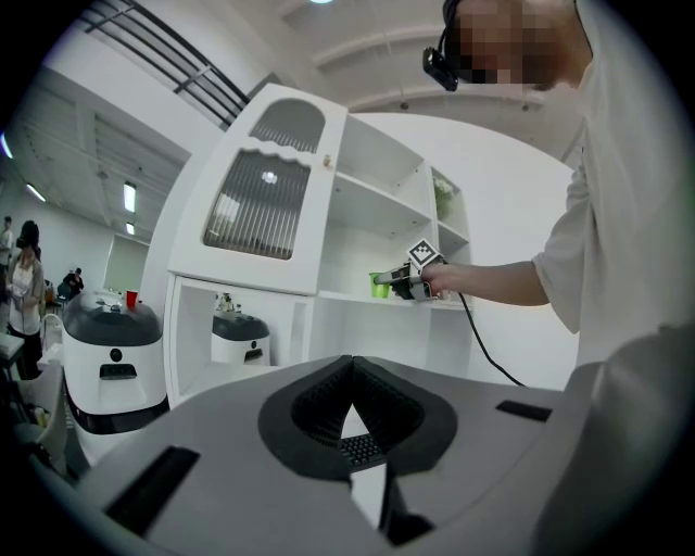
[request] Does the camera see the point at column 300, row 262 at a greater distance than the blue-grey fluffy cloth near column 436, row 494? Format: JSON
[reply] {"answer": null}
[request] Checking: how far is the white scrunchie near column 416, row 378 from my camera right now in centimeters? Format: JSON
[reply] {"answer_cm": null}
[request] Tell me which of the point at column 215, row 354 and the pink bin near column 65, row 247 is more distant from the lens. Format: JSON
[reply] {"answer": null}
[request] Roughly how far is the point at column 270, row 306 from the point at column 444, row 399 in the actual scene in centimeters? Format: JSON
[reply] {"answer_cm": 151.8}
